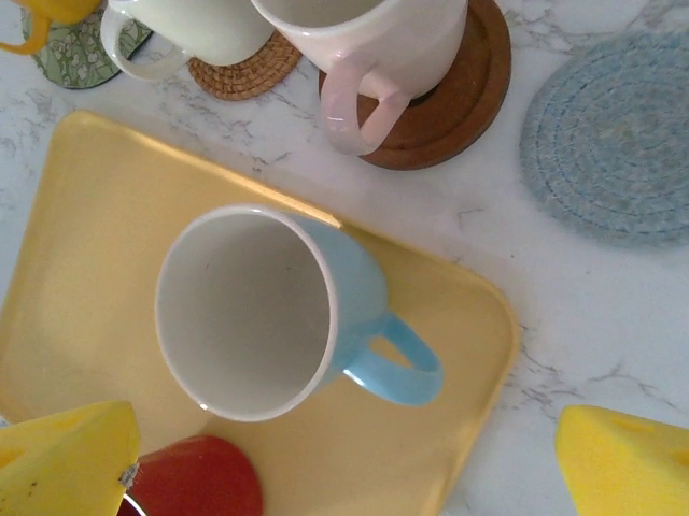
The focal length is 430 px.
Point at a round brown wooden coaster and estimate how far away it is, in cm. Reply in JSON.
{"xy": [444, 120], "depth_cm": 22.9}
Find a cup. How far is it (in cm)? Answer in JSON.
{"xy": [271, 301], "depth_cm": 23.6}
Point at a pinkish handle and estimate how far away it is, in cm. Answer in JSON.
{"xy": [350, 139], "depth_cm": 16.3}
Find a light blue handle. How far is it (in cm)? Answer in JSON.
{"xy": [398, 384], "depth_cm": 14.8}
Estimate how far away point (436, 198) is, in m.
0.238
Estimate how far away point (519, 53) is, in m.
0.223
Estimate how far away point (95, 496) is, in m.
0.080
